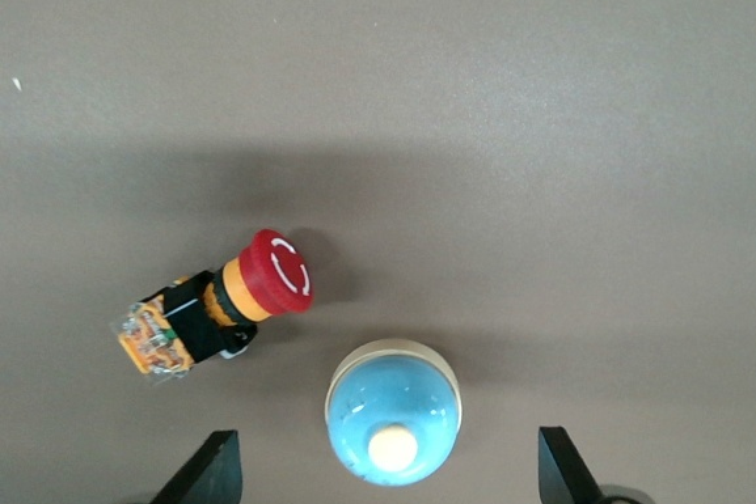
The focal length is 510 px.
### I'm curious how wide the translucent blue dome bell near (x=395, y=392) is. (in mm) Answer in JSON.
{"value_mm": 59}

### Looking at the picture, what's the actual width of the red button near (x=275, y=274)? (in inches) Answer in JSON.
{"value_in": 1.4}

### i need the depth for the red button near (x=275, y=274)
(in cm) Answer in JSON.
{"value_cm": 20.1}

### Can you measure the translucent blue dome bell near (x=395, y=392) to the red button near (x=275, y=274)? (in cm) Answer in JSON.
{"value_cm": 7.0}

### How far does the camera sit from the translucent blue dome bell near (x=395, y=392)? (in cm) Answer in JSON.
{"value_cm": 21.4}

